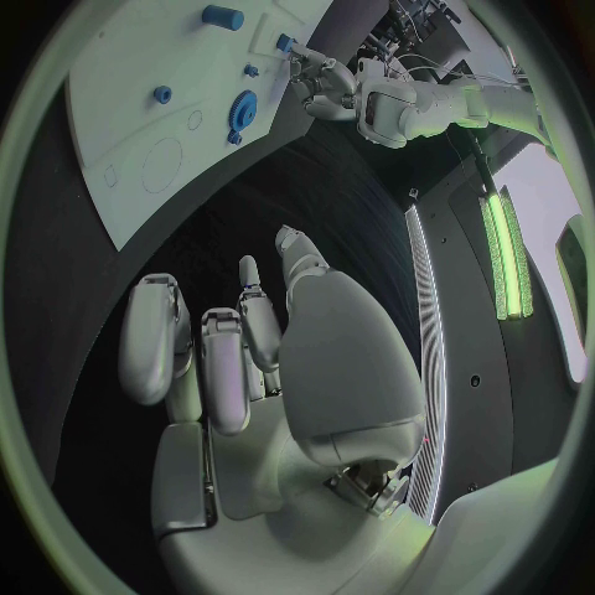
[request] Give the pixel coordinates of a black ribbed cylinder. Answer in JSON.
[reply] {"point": null}
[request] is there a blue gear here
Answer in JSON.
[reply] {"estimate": true}
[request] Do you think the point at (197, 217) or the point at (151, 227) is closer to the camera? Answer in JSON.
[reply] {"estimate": "point at (151, 227)"}
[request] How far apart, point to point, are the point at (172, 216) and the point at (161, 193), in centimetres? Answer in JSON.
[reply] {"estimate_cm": 6.5}
